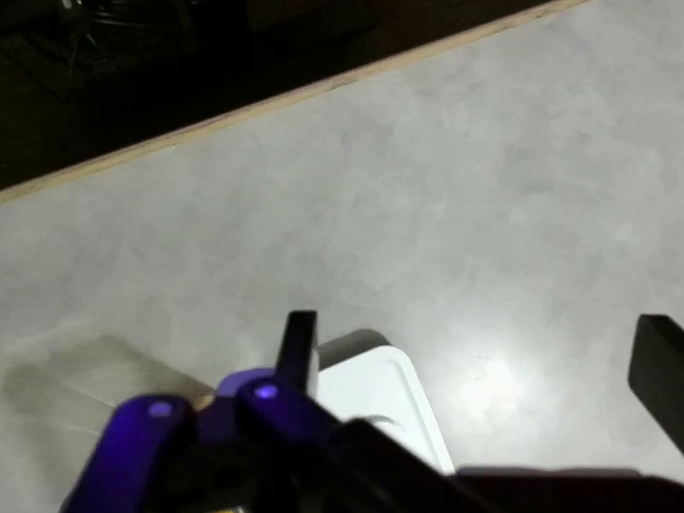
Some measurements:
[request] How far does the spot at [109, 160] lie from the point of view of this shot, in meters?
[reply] 0.51 m
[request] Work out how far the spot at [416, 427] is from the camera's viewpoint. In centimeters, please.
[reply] 55 cm
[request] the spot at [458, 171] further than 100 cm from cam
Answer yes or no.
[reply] No
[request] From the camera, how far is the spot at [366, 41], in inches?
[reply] 49 in
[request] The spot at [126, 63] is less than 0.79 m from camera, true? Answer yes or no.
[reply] No
